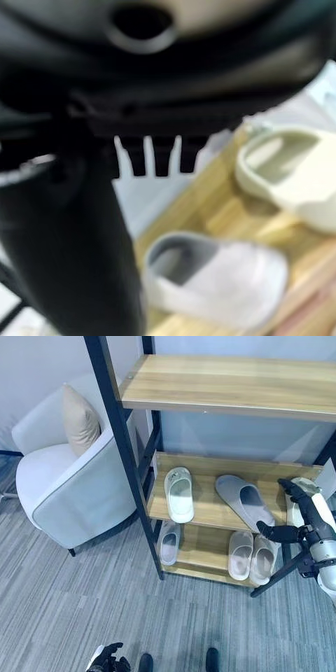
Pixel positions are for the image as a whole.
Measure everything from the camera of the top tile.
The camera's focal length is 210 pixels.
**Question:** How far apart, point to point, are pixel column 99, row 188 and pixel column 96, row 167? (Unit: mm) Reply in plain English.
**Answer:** Straight line: 7 millimeters.

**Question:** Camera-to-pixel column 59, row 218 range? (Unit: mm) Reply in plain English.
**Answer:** Approximately 55 millimeters.

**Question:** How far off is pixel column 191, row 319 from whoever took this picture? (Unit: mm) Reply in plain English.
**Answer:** Somewhere near 217 millimeters.

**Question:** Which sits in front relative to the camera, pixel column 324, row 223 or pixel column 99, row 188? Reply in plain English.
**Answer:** Pixel column 99, row 188 is closer.

